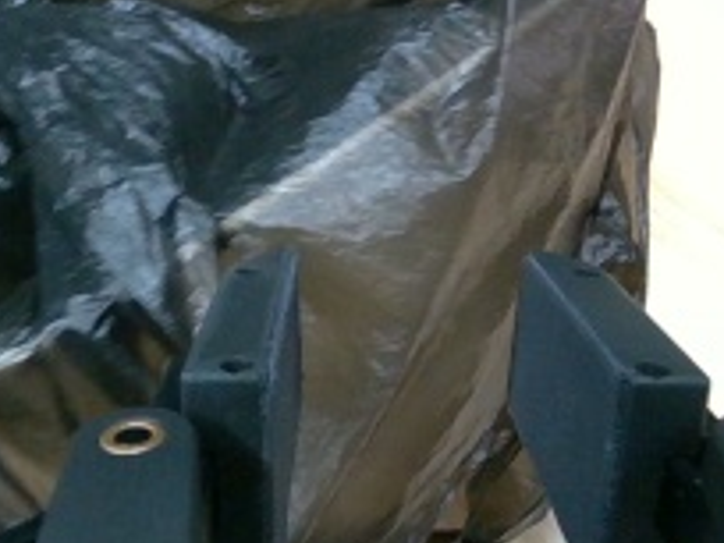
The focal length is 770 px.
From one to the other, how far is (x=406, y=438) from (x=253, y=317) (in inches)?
2.64

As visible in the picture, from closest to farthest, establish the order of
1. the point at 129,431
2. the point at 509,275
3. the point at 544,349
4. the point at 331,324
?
the point at 129,431 → the point at 544,349 → the point at 331,324 → the point at 509,275

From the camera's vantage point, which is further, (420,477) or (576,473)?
(420,477)

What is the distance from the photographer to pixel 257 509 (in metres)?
0.08

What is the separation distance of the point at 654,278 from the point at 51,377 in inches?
8.19

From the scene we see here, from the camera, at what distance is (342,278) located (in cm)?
12.4

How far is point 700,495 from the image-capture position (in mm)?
74

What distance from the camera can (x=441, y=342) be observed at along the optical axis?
134 mm

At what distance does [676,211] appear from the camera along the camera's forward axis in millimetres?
274

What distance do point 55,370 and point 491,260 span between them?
0.07 m

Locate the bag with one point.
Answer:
[118,86]

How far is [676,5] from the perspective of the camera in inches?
13.14

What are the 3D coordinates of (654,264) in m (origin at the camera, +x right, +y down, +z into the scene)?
(0.098, -0.002, 0.262)

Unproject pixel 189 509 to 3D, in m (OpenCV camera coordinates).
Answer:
(-0.014, 0.019, 0.062)

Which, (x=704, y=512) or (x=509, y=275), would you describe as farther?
(x=509, y=275)

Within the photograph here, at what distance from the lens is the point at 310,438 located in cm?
12.1

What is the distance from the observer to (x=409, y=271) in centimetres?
13.3

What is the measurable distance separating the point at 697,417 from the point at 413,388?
0.220 ft
